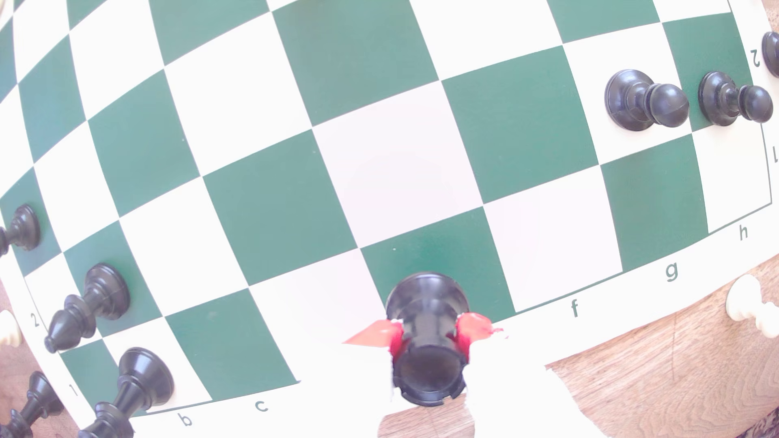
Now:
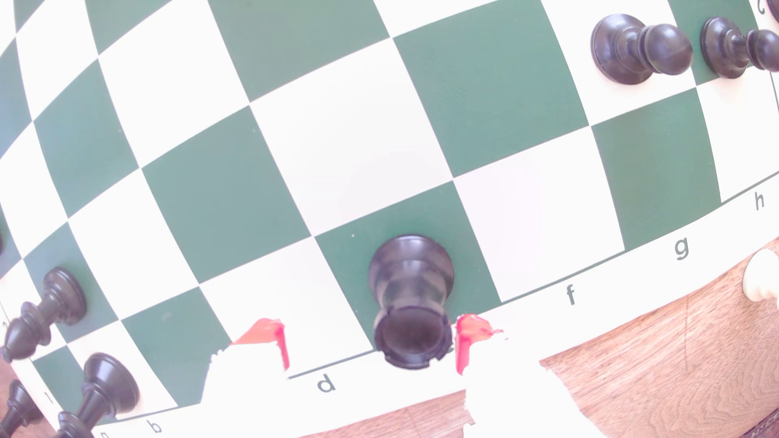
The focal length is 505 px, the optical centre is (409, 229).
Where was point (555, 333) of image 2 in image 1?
[560, 341]
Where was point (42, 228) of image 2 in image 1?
[89, 225]
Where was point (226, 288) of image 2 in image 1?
[274, 291]
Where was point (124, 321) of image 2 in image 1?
[168, 318]
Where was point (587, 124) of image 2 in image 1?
[597, 163]
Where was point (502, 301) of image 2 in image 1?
[516, 311]
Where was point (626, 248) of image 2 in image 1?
[623, 270]
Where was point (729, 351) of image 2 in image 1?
[712, 365]
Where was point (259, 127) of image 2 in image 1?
[319, 149]
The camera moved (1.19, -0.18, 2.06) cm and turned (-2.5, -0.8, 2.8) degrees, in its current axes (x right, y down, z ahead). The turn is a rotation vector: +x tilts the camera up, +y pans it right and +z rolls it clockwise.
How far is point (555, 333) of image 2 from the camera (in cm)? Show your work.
In image 1: (560, 341)
Lens distortion: too large to triangulate
Estimated depth ≈ 13.3 cm
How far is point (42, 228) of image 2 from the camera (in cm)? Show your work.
In image 1: (89, 225)
Lens distortion: too large to triangulate
Estimated depth ≈ 12.1 cm
